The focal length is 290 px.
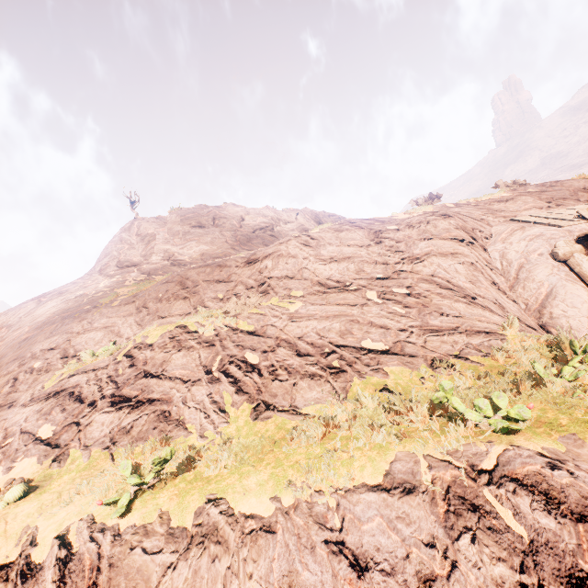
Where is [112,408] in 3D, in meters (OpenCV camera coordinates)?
(-3.61, 2.28, 5.85)

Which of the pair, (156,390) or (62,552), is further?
(156,390)

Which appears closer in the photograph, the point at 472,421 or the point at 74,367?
the point at 472,421

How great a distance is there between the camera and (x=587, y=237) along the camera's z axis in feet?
25.6

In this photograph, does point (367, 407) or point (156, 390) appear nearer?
point (367, 407)

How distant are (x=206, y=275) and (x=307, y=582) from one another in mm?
11033

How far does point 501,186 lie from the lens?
13648 mm

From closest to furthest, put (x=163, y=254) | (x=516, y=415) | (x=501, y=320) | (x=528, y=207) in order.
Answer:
(x=516, y=415)
(x=501, y=320)
(x=528, y=207)
(x=163, y=254)

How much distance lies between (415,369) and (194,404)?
4.09m

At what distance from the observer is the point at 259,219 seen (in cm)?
3622

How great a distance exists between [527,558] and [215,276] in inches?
445

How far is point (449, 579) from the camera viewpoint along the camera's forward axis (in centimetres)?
221

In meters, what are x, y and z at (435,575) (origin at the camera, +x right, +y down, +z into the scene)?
(1.08, 2.15, 2.24)

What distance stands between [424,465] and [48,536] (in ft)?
13.6

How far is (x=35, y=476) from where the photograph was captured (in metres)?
4.77

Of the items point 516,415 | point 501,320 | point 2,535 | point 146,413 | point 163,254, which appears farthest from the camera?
point 163,254

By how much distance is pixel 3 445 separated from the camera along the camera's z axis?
591 centimetres

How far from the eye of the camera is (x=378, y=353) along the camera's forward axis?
5770mm

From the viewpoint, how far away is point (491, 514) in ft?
7.68

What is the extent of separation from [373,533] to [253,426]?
2590 millimetres

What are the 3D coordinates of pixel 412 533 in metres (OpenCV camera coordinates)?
(0.99, 2.01, 2.47)

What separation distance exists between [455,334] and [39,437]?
27.5 ft

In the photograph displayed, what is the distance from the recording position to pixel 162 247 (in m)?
29.5
